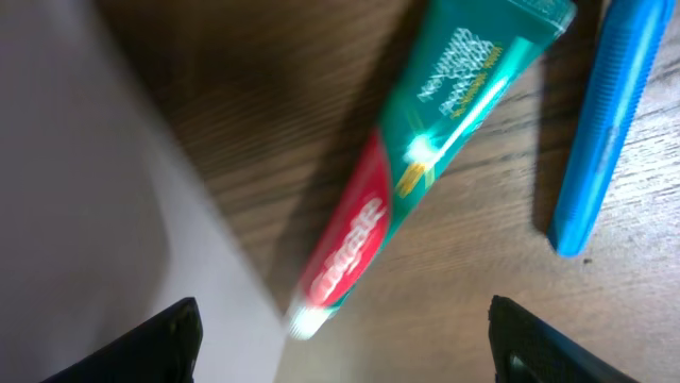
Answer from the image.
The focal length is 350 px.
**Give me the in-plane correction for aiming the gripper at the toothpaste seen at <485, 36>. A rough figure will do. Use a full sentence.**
The gripper is lined up with the toothpaste seen at <485, 36> once it moves 4 cm right and 7 cm up.

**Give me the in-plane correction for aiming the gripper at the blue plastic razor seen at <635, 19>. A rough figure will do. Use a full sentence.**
The gripper is lined up with the blue plastic razor once it moves 7 cm right and 7 cm up.

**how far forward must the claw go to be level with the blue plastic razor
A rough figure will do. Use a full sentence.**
In the gripper's forward direction, the gap from the tips to the blue plastic razor measures 2 cm.

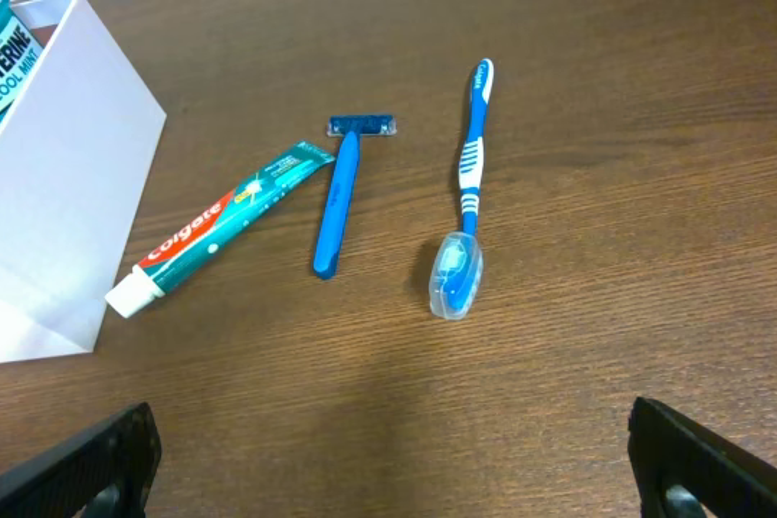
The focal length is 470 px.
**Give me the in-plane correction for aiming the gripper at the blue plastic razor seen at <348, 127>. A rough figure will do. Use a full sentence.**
The gripper is lined up with the blue plastic razor seen at <348, 127> once it moves 2 cm left and 2 cm up.

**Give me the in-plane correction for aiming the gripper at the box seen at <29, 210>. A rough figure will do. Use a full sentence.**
The gripper is lined up with the box once it moves 16 cm left and 0 cm up.

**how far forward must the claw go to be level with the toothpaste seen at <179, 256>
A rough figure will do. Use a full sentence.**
In the gripper's forward direction, the gap from the tips to the toothpaste measures 15 cm.

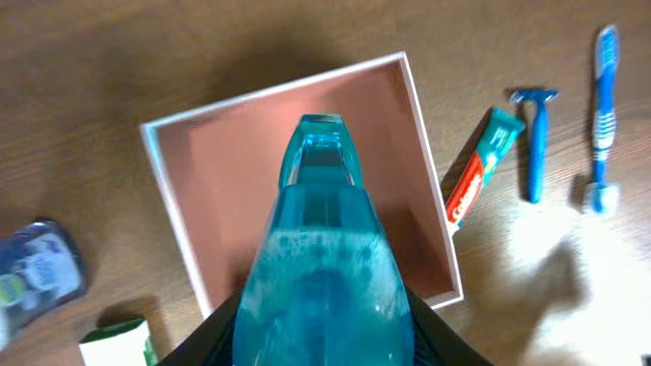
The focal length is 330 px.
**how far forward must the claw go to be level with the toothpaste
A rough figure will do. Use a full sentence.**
In the gripper's forward direction, the gap from the tips to the toothpaste measures 25 cm.

